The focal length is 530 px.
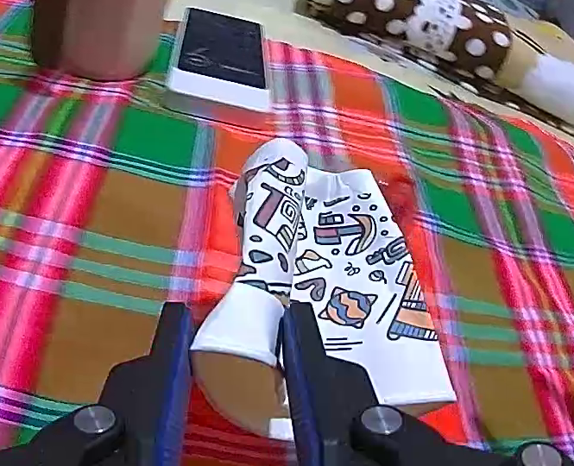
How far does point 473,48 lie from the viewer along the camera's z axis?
28.14 inches

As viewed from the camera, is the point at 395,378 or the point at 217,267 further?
the point at 217,267

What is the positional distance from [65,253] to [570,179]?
40.8 cm

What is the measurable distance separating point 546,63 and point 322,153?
59.7 cm

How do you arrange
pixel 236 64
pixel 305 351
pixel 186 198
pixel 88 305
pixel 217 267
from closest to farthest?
pixel 305 351, pixel 88 305, pixel 217 267, pixel 186 198, pixel 236 64

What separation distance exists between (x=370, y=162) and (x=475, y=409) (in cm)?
16.4

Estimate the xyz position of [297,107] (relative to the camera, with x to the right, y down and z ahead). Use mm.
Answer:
(8, -85, 357)

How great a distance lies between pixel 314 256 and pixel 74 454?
9.1 cm

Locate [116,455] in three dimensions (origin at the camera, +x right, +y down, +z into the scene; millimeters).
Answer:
(-26, 36, 76)

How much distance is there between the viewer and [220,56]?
354 mm

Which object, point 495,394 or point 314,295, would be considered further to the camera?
point 495,394

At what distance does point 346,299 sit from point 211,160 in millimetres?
159

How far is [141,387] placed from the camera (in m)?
0.091

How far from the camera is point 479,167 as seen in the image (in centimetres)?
37.2

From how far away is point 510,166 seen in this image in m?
0.383

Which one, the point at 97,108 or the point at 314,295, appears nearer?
the point at 314,295

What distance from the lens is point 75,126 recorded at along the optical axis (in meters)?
0.264

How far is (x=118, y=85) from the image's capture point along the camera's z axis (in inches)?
12.06

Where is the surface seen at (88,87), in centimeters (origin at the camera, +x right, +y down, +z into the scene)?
(-11.8, -8.6, 29.4)

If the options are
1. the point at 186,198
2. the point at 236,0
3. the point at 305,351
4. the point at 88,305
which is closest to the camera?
the point at 305,351

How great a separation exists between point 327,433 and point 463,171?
1.041ft

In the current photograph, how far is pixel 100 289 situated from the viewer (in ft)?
0.663

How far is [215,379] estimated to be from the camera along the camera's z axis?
118mm
